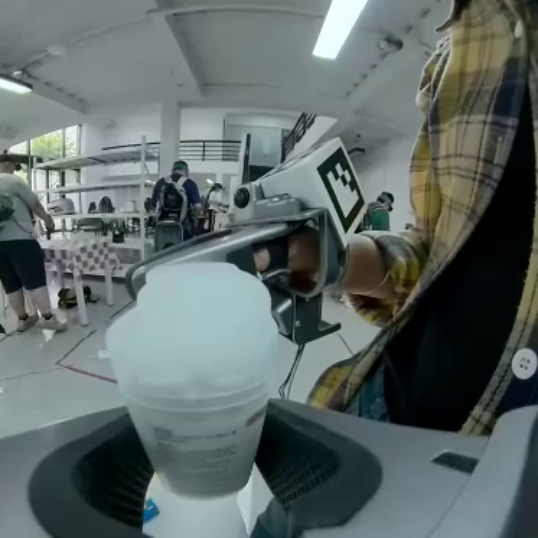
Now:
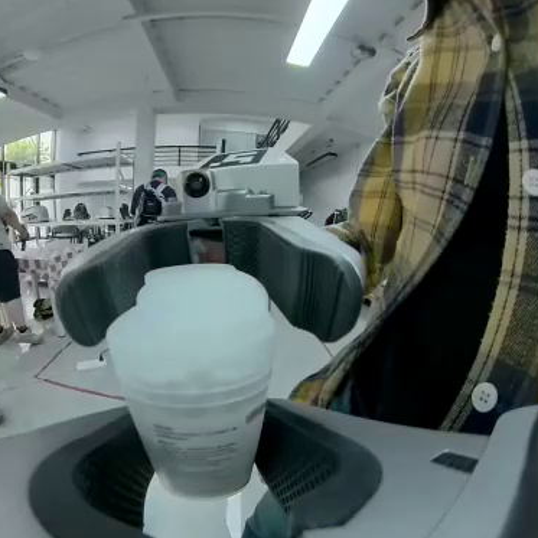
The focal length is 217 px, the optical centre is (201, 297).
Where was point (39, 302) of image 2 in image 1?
[64, 291]
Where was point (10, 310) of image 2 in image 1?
[36, 298]
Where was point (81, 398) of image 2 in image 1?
[100, 386]
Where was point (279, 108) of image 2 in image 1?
[305, 102]
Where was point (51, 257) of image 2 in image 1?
[76, 247]
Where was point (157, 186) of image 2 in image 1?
[178, 179]
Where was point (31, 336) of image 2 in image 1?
[55, 324]
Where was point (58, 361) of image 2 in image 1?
[80, 348]
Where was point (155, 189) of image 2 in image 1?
[175, 182]
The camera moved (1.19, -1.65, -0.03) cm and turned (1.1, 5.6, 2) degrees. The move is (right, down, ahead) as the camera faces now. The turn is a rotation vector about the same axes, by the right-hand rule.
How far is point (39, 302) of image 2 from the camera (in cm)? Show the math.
In image 1: (64, 291)
Lens distortion: too large to triangulate
Depth by eye ≈ 226.6 cm
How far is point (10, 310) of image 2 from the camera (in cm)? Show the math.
In image 1: (36, 298)
Lens distortion: too large to triangulate
Depth by eye ≈ 154.9 cm
